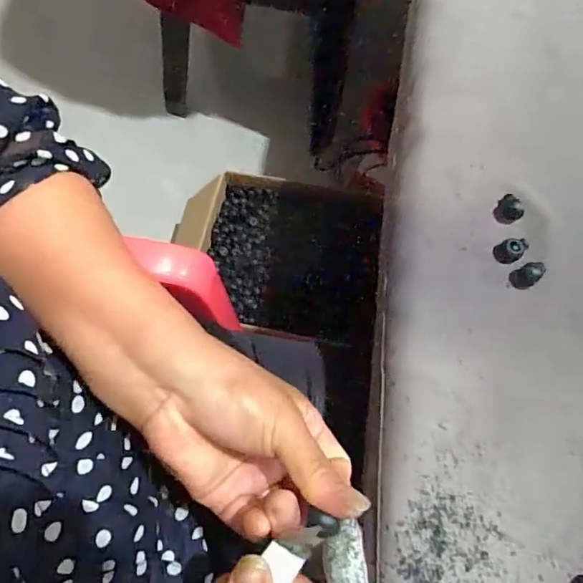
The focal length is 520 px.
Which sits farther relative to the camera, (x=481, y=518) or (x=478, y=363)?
(x=478, y=363)

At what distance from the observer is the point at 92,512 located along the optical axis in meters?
0.250

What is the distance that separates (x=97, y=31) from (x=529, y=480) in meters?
1.510

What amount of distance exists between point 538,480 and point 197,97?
4.473 feet

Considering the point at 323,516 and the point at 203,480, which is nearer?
the point at 323,516

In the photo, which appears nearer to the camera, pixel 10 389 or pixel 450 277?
pixel 10 389

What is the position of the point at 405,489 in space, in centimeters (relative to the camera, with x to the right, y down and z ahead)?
(6.5, 11.3, 29.6)

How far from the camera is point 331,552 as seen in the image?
0.241 m

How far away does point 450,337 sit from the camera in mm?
333

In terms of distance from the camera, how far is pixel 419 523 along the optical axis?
290 mm

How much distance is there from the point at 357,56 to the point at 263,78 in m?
0.580

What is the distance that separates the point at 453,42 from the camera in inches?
16.97

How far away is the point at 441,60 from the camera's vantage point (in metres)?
0.429

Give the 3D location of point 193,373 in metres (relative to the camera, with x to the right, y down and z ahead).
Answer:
(-0.047, 0.040, 0.251)

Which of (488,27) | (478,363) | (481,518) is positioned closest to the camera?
(481,518)

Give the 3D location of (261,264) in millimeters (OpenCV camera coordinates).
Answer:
(-43, -38, 744)

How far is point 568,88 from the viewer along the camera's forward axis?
415mm

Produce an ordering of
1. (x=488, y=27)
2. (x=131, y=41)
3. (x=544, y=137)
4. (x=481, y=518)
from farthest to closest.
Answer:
(x=131, y=41)
(x=488, y=27)
(x=544, y=137)
(x=481, y=518)

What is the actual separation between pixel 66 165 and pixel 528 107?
340mm

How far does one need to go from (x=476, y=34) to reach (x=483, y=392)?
0.299 metres

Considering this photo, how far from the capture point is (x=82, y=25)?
4.528 feet

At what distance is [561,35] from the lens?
441mm

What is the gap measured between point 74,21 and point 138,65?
186mm
